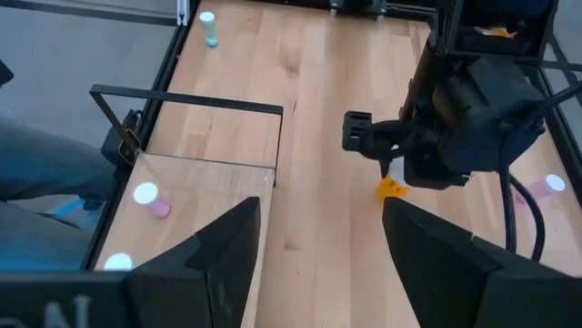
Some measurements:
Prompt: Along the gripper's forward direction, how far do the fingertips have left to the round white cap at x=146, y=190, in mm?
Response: 203 millimeters

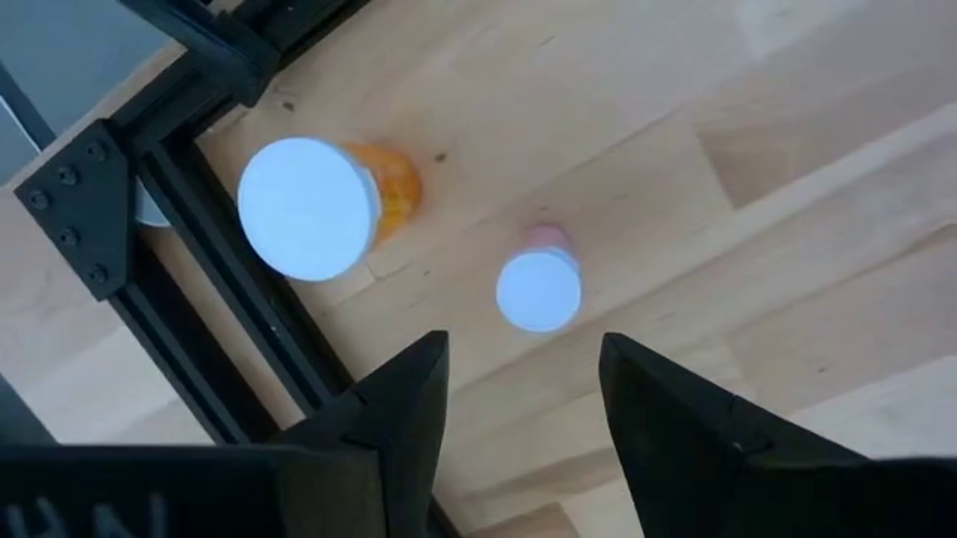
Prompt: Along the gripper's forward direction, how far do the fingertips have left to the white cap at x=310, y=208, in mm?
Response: 51 millimeters

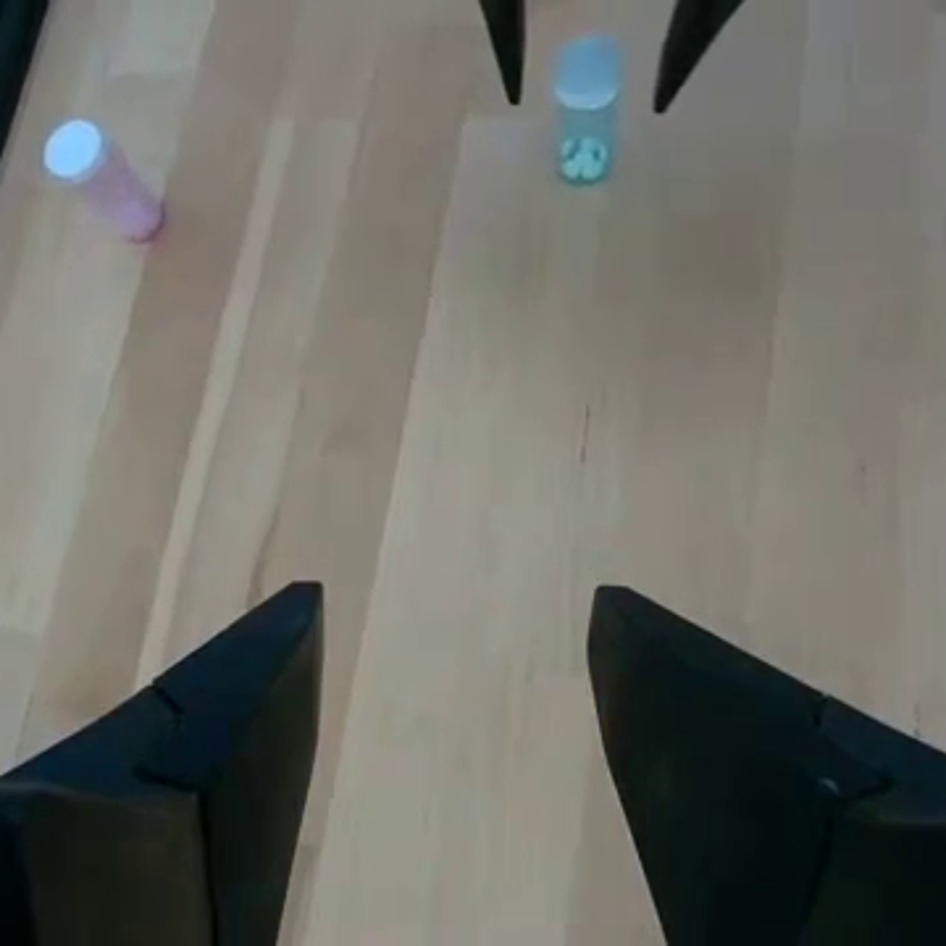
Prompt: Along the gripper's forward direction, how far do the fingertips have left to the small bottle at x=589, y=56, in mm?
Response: 249 millimeters

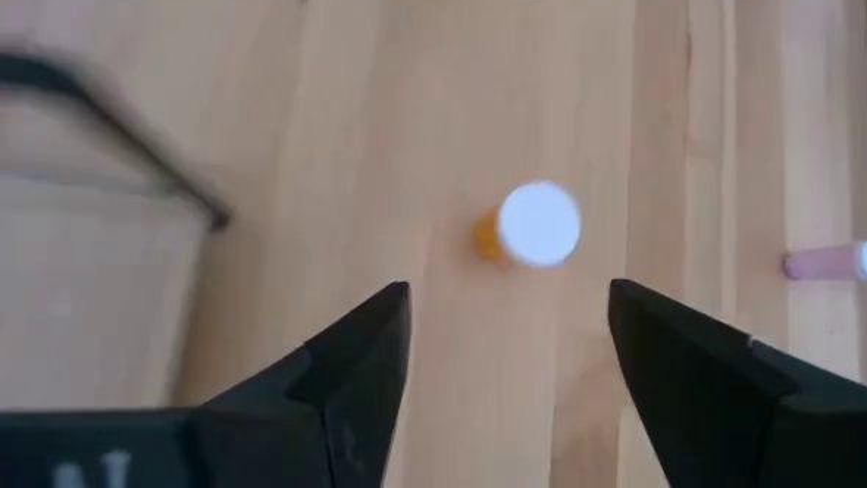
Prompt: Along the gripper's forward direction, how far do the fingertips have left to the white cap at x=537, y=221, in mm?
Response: 147 millimeters

